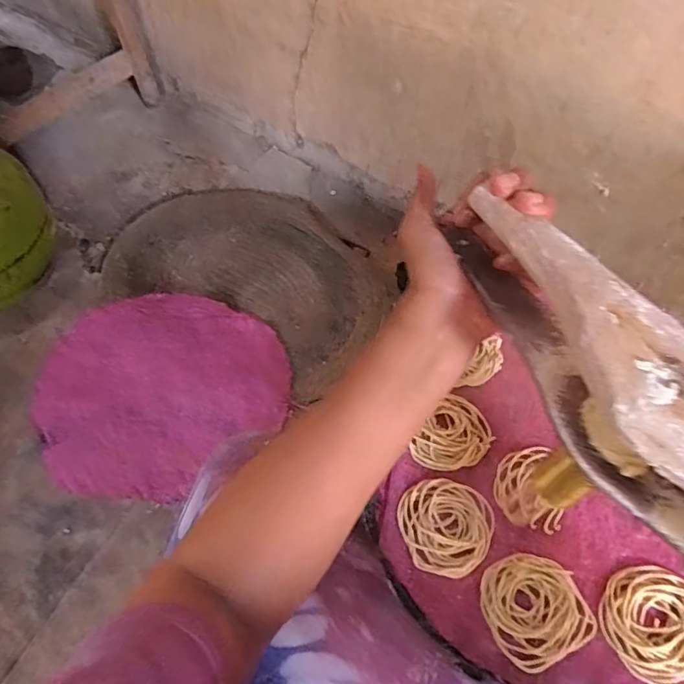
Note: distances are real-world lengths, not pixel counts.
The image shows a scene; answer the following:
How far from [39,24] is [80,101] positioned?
48.5 centimetres

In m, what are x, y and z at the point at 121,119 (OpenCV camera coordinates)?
(-0.483, -0.487, 1.124)

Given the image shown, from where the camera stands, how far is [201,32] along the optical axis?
97.9 cm

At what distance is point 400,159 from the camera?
850 millimetres

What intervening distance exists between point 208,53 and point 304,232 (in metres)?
0.421

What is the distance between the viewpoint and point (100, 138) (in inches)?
43.83

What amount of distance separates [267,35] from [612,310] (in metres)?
0.849

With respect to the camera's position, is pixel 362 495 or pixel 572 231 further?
pixel 572 231

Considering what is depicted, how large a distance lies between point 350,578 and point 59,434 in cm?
49.4

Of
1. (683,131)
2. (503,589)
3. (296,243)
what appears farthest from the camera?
(296,243)

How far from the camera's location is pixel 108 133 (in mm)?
1121

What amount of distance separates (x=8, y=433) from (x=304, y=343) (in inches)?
16.79

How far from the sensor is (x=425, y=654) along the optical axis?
37.3cm

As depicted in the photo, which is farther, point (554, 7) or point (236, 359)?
point (236, 359)

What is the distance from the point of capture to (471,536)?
0.379m

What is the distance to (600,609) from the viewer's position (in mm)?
354

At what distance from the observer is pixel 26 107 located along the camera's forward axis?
3.118 ft

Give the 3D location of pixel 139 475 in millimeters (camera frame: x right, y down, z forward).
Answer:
(-267, 177, 678)

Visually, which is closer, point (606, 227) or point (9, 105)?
point (606, 227)

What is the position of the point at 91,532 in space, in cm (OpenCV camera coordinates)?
(-30.5, 23.2, 62.5)

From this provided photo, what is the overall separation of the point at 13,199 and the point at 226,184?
397mm

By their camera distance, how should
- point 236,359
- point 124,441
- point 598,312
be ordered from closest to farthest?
point 598,312
point 124,441
point 236,359

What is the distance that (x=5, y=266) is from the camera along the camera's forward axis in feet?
2.408
